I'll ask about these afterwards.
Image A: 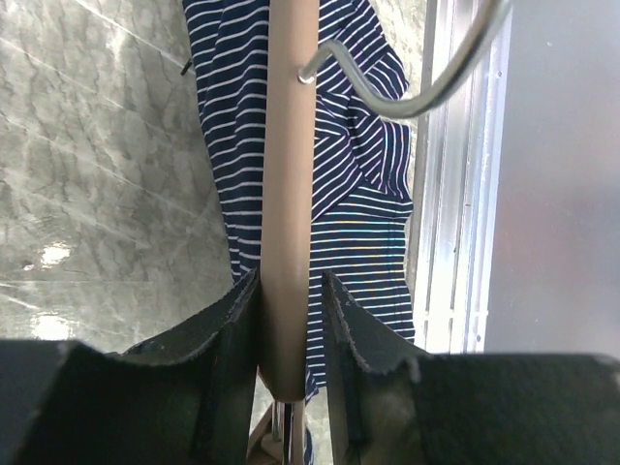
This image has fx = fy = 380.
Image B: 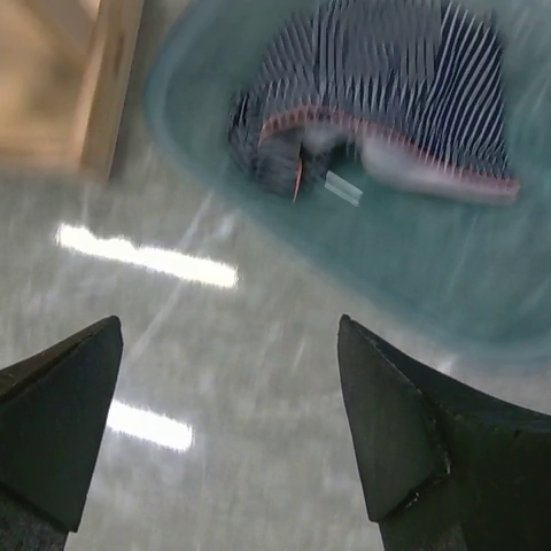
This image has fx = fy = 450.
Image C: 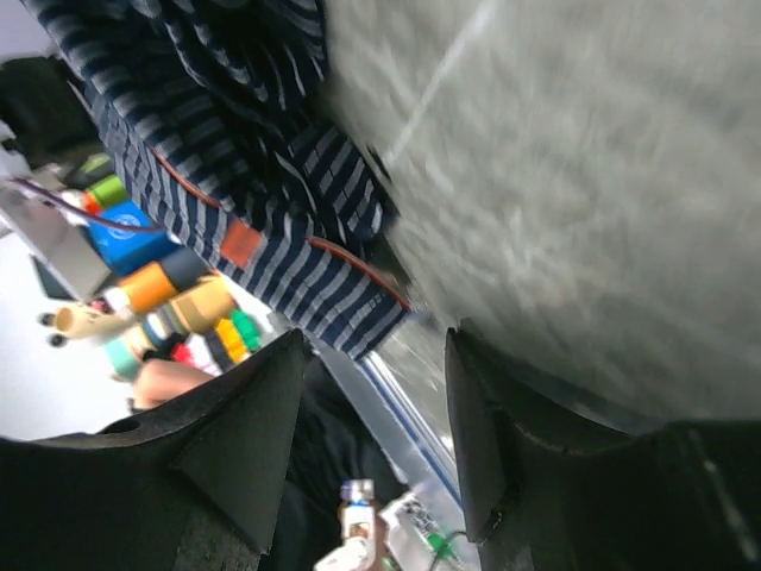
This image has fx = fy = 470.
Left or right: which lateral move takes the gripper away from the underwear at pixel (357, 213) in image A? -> left
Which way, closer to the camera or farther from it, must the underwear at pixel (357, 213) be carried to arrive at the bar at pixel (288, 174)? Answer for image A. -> closer
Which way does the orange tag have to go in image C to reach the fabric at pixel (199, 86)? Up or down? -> up
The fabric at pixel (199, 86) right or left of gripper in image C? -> left
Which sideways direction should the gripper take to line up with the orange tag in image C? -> left
